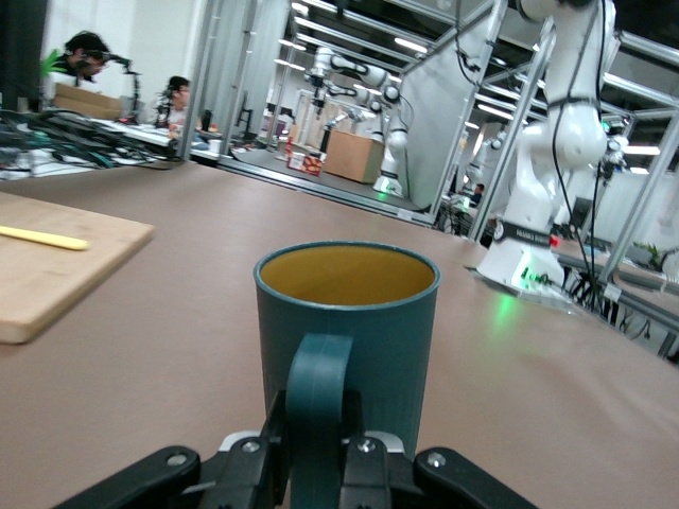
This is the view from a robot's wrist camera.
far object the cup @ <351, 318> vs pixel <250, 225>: pixel <250, 225>
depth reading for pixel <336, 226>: 111 centimeters
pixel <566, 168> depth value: 86 centimeters
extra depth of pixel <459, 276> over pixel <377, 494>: 87 centimeters
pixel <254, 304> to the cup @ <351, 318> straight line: 36 centimeters
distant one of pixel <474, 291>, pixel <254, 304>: pixel <474, 291>
